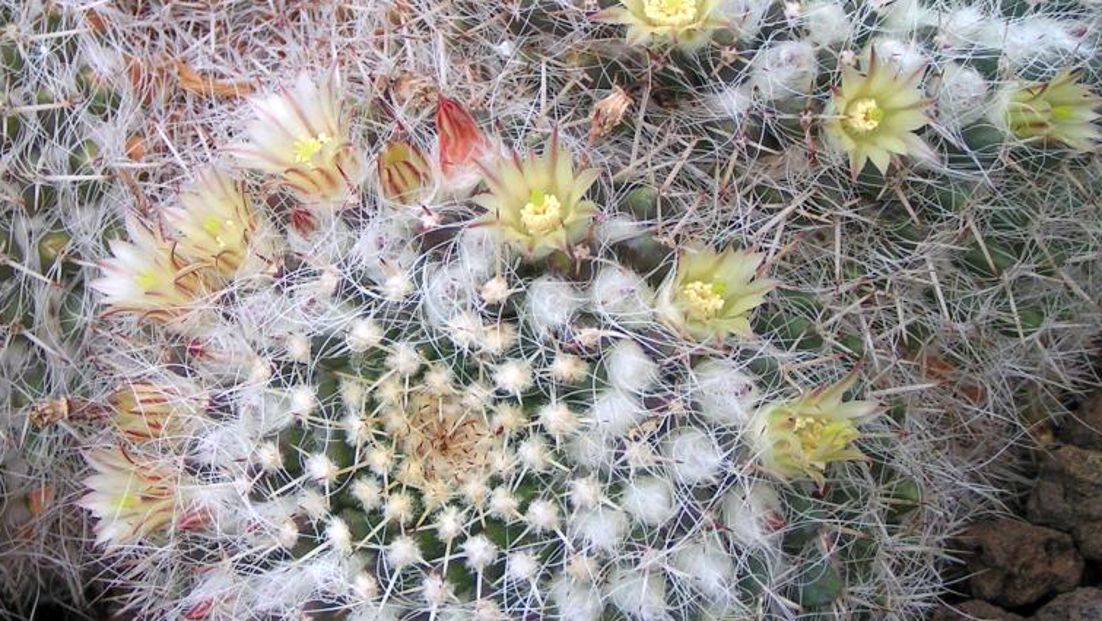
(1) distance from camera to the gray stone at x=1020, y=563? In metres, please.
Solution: 0.284 metres.
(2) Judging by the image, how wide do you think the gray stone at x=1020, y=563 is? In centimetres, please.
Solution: 1.6 centimetres, roughly.
